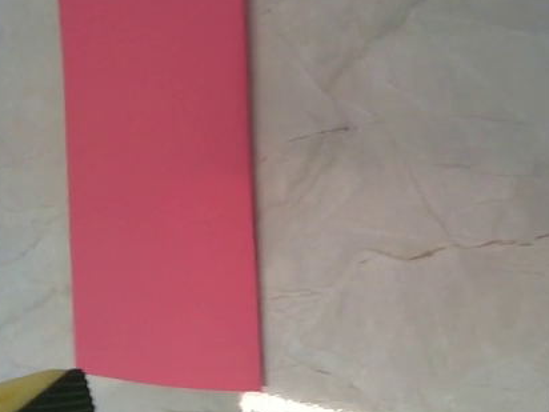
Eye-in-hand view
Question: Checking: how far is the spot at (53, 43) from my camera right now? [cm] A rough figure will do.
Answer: About 26 cm.

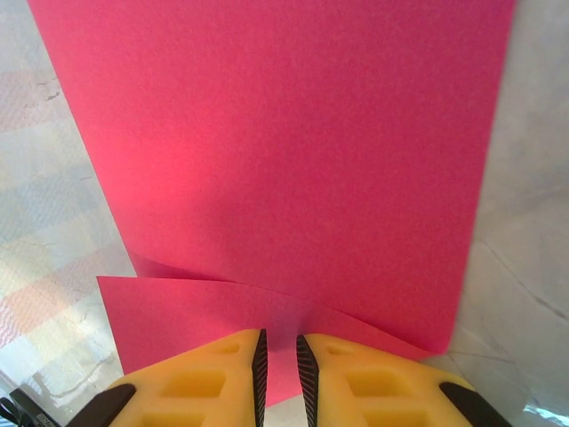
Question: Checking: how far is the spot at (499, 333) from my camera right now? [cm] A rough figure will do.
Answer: About 6 cm.

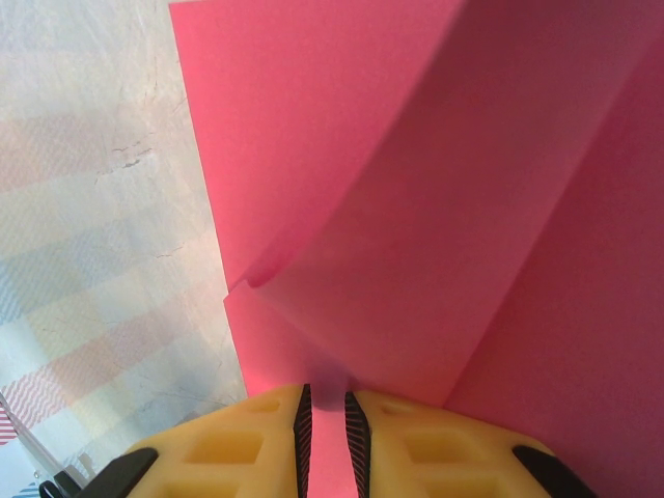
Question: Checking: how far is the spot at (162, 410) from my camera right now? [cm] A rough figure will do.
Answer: About 17 cm.

